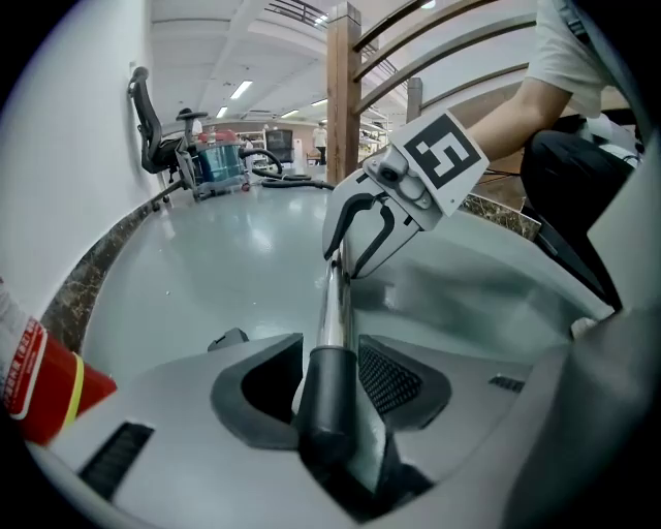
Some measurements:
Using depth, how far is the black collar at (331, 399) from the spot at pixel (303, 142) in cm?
715.9 cm.
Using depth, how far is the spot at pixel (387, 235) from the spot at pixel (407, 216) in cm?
3.0 cm.
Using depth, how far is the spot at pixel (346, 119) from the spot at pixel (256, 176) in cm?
94.4 cm.
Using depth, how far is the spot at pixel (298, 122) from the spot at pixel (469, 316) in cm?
728.4 cm.
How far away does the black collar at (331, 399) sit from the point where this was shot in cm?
7.2 cm.
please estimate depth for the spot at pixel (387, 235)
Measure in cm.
17.3 cm.
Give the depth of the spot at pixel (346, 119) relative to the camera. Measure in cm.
74.2 cm.
